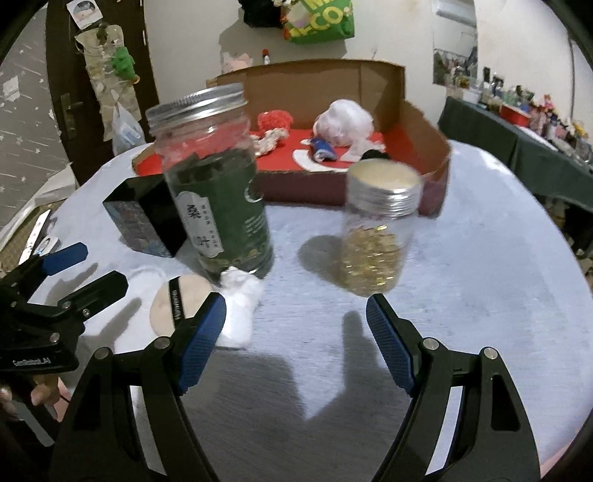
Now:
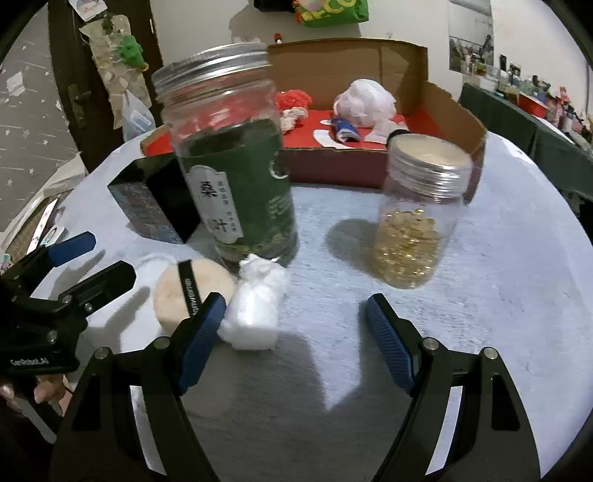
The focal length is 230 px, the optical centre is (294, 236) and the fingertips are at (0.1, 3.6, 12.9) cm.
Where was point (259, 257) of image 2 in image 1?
[237, 269]
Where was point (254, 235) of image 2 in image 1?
[232, 251]
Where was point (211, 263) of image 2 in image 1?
[196, 275]
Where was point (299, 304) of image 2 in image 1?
[272, 310]
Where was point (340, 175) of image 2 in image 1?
[313, 194]
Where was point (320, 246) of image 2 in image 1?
[292, 259]
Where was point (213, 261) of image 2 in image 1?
[198, 272]
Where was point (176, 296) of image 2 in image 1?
[165, 304]
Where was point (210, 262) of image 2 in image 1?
[195, 274]
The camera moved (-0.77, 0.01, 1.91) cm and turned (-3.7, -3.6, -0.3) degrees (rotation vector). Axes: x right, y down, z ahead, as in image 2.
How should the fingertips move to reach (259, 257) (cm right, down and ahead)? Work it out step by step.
Match in image 1: (237, 269)
Lens distortion: small
Corrected for the turn = (237, 269) rotated by (3.7, 3.6, 0.3) degrees = (252, 253)
Shift in x = 252 − 259 = -7 px, too small to triangulate
Depth ≈ 12.0 cm
Right of the camera = (x − centre x) × depth / focal length = (259 − 294) × 12.0 / 230 = -1.8 cm
Down from the camera = (y − centre y) × depth / focal length = (257 − 236) × 12.0 / 230 = 1.1 cm
Offset = (right, down, depth) − fingertips = (-1.8, 1.1, 12.0) − (0.1, 3.6, 12.9) = (-1.9, -2.5, -0.9) cm
Between the fingers? no
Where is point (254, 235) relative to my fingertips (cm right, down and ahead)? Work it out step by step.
Match in image 1: (232, 251)
Lens distortion: small
Corrected for the turn = (232, 251) rotated by (3.7, 3.6, 0.3) degrees = (247, 236)
Shift in x = 247 − 254 = -7 px, too small to triangulate
Depth ≈ 11.7 cm
Right of the camera = (x − centre x) × depth / focal length = (254 − 294) × 11.7 / 230 = -2.0 cm
Down from the camera = (y − centre y) × depth / focal length = (235 − 236) × 11.7 / 230 = -0.1 cm
Offset = (right, down, depth) − fingertips = (-2.0, -0.1, 11.7) − (0.1, 3.6, 12.9) = (-2.1, -3.7, -1.2) cm
Between the fingers? no
